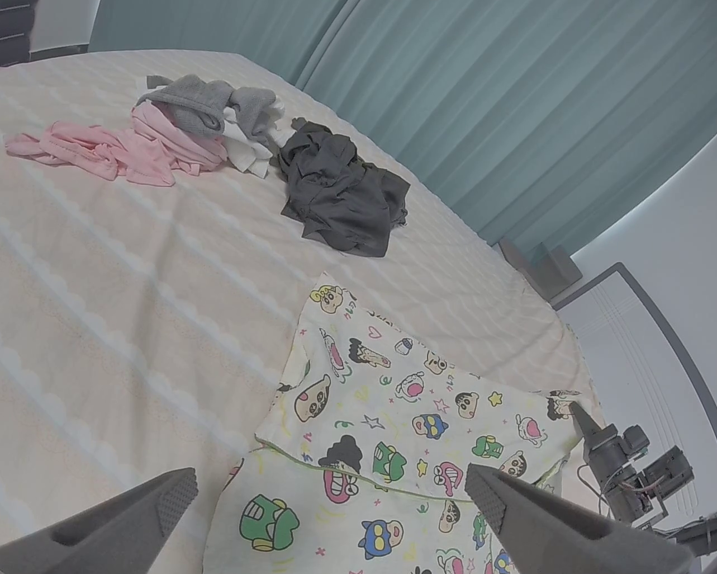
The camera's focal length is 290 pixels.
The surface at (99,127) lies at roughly 28 centimeters from the camera.
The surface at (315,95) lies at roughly 136 centimeters from the camera.
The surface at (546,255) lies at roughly 152 centimeters from the camera.
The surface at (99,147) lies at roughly 27 centimeters from the camera.
